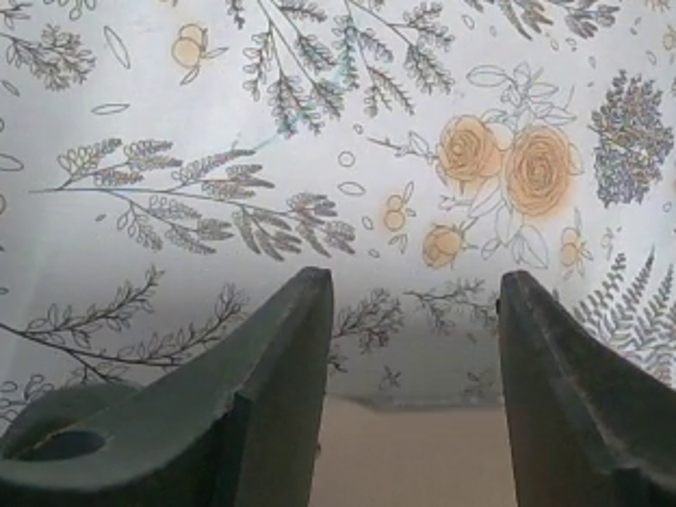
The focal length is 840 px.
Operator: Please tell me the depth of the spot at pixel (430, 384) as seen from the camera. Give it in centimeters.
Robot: 34.4 centimeters
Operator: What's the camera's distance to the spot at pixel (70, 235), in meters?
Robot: 0.262 meters
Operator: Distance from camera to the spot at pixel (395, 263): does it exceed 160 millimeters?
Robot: yep
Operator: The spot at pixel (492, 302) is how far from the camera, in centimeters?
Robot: 35.3 centimeters
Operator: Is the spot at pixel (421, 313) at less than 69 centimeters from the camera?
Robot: yep
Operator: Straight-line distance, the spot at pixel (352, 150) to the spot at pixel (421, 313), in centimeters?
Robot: 7.4 centimeters
